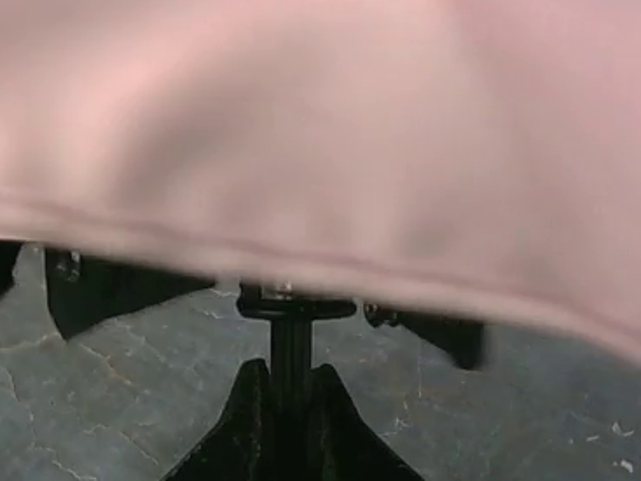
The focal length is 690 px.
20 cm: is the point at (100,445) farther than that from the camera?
Yes
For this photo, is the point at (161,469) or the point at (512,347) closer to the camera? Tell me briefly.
That's the point at (161,469).
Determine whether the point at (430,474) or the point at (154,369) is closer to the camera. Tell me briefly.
Should be the point at (430,474).
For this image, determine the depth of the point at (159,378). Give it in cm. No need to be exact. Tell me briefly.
Close to 43 cm.
